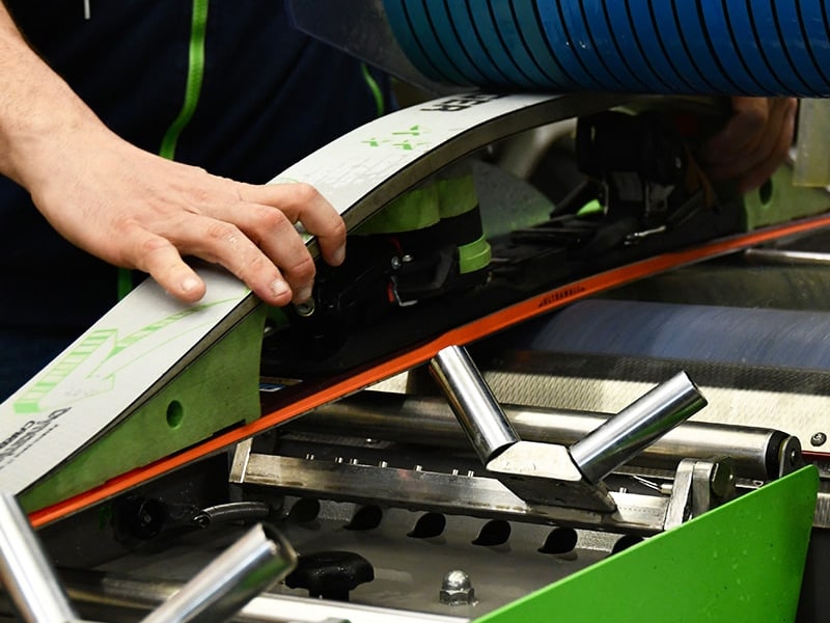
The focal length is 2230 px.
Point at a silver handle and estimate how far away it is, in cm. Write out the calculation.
Position in the image: (636, 427)
Endpoints: (577, 466), (696, 386)
Size in the image = √((696 - 577)² + (466 - 386)²) = 143 px
Real size ≈ 7.2 cm
Depth = focal length × real size / size in the image = 2230 × 7.2 / 143 = 112.3 cm
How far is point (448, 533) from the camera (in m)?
1.282
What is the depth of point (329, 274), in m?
1.288
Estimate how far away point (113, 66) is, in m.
1.498
